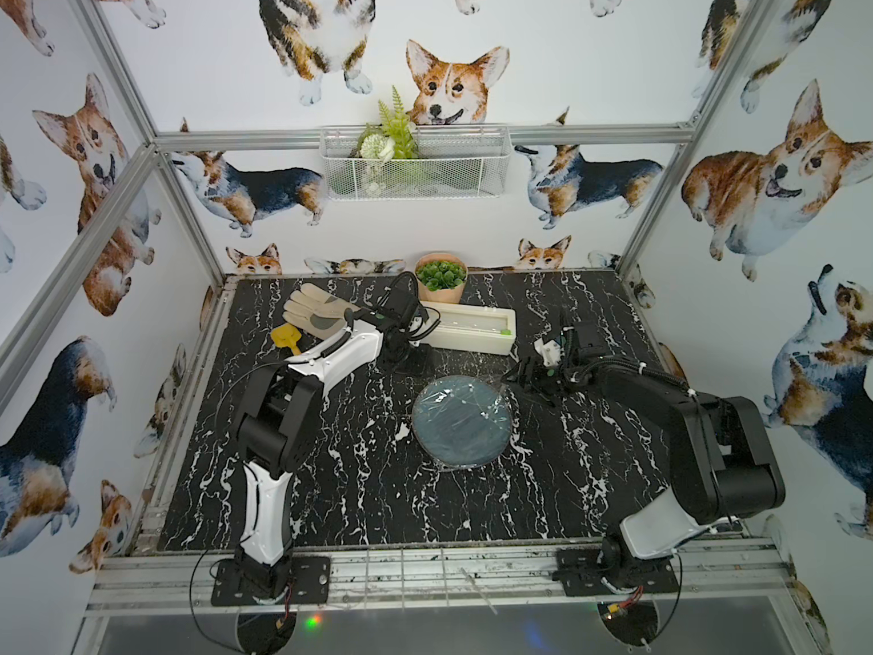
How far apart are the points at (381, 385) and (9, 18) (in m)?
0.882
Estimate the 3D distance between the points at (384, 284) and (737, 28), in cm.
93.1
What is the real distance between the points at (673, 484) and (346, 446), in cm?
60.8
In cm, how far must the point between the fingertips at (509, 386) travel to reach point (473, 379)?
8.4
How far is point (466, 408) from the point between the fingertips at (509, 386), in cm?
10.7
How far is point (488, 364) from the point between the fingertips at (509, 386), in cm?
11.8
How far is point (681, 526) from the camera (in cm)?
53.5
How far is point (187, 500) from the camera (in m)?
0.847
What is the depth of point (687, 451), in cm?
48.3
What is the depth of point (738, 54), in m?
0.818
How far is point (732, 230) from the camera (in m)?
0.887
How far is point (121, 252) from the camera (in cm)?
83.9
